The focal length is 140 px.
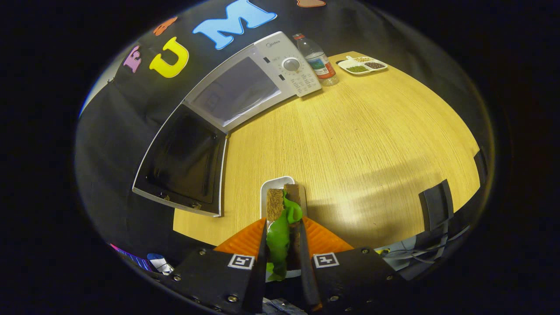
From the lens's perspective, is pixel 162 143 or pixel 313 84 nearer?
pixel 162 143

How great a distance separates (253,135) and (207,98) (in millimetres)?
214

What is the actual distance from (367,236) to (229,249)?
0.190 meters

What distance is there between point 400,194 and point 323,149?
0.582ft

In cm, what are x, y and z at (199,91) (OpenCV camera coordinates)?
(-25.1, -24.4, 31.8)

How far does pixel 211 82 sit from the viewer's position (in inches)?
12.11

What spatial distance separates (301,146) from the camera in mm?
316

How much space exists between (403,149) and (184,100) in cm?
58.2

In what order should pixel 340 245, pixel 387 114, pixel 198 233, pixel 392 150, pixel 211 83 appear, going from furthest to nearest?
pixel 198 233, pixel 211 83, pixel 387 114, pixel 392 150, pixel 340 245

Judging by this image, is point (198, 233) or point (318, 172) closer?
point (318, 172)

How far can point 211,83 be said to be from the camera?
0.315m

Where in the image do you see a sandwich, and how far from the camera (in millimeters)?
(283,219), 115 millimeters

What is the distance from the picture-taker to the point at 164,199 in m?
0.212

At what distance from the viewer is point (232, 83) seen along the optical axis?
337 mm

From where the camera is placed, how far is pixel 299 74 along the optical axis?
30.2cm

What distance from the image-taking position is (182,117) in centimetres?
32.7

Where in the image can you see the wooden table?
(371, 140)

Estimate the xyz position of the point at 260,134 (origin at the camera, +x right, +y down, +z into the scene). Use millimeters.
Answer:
(-74, -101, 431)

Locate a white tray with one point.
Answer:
(276, 181)

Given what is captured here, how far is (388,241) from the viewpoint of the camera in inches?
5.24
